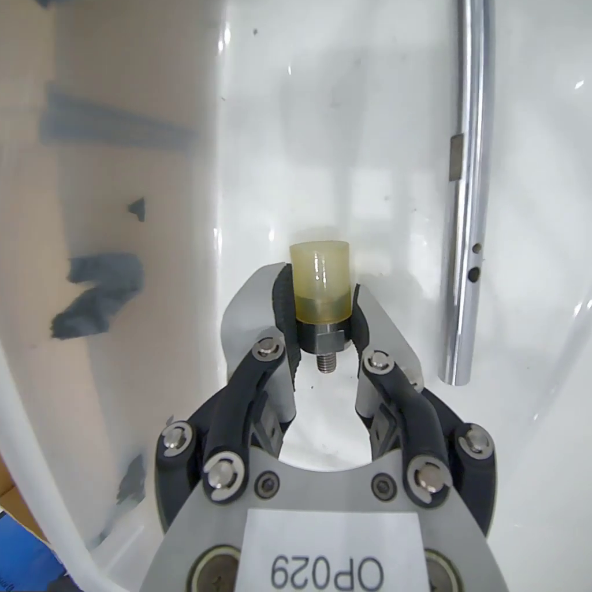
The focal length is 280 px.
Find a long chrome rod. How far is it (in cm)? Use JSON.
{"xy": [468, 178], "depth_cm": 10.3}
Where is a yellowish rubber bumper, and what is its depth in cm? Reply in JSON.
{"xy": [319, 283], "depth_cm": 11.2}
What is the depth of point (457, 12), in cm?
9.0
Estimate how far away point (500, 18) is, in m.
0.09
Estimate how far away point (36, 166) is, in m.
0.07
